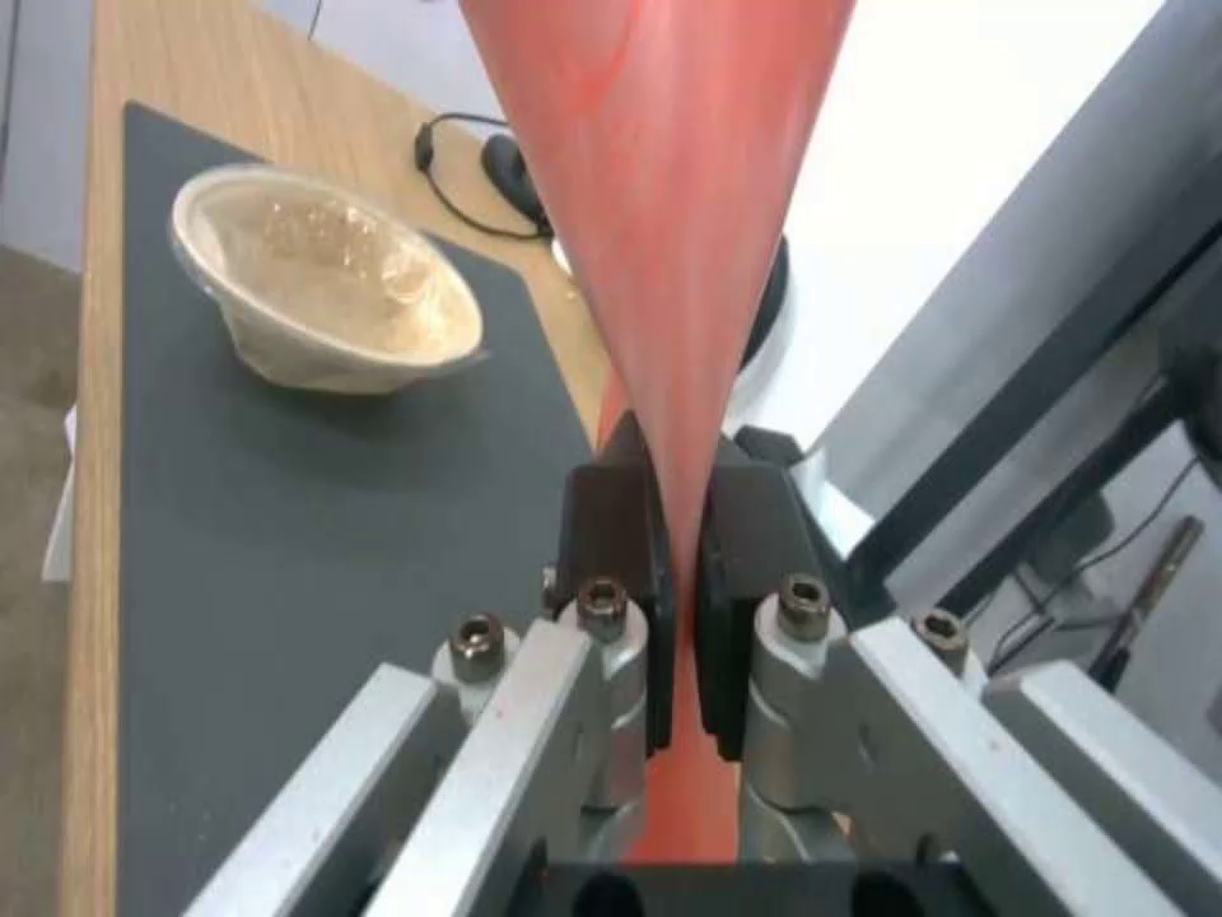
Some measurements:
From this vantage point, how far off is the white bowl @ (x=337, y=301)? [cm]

48.8 centimetres

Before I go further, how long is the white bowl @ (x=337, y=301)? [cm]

20.6 centimetres

